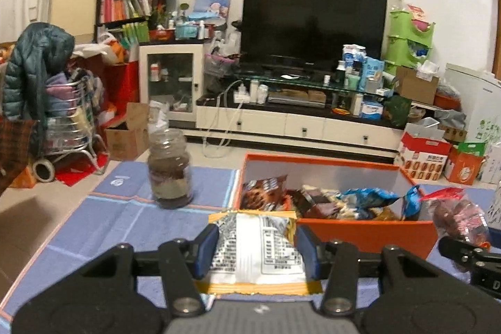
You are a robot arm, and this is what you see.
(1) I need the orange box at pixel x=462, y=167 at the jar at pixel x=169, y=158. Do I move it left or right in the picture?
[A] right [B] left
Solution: [B] left
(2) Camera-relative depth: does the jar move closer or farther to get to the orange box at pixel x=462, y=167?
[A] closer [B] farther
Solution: [B] farther
